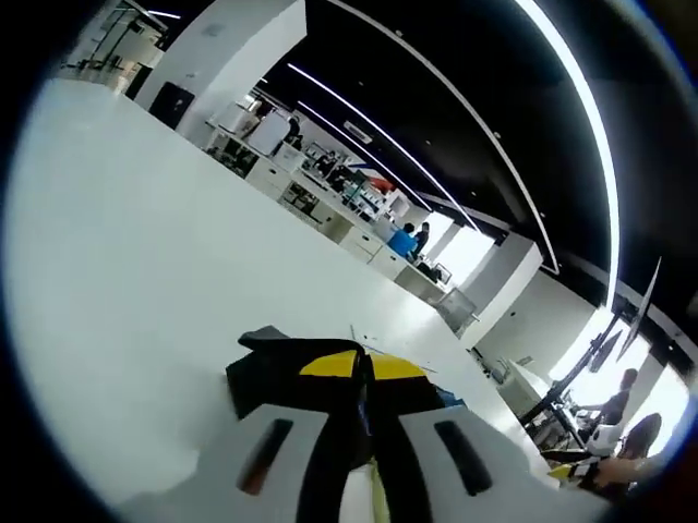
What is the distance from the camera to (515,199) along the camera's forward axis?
322.2 cm

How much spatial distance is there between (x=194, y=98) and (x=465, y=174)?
174.17 inches

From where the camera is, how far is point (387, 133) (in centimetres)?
451.6

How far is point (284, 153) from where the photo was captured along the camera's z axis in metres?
1.88

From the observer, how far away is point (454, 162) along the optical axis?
384.3cm

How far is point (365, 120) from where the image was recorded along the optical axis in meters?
4.74

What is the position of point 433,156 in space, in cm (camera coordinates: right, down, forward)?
(148.4, -201.2, 417.5)

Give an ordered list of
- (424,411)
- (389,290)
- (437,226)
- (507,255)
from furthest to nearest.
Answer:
(437,226) → (507,255) → (389,290) → (424,411)

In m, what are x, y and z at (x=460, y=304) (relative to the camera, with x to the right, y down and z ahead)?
(1.324, 0.638, 2.776)

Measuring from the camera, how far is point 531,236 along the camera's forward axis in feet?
12.14

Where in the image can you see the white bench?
[131, 262]

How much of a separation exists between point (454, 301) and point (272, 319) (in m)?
2.93

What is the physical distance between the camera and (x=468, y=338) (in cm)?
396.4

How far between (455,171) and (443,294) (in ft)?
8.43

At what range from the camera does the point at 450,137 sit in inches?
124.83

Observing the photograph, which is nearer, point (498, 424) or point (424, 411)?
point (424, 411)

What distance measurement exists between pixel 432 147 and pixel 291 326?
14.524ft

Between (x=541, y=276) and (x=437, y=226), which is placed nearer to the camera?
(x=541, y=276)
